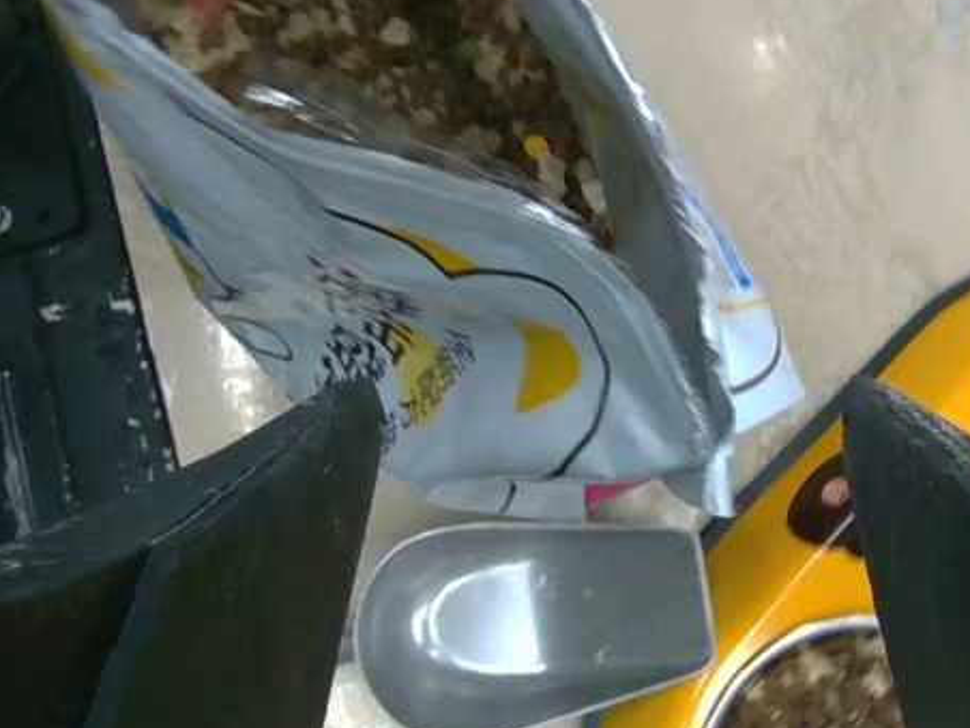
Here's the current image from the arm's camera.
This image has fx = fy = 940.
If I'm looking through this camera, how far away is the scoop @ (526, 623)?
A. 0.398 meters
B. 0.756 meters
A
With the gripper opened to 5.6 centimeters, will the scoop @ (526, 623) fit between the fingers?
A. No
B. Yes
A
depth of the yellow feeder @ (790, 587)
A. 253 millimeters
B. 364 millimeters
B
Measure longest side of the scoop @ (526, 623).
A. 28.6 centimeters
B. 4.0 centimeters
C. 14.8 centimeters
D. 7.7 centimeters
C
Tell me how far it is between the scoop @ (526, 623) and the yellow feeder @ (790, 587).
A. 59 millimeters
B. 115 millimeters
B
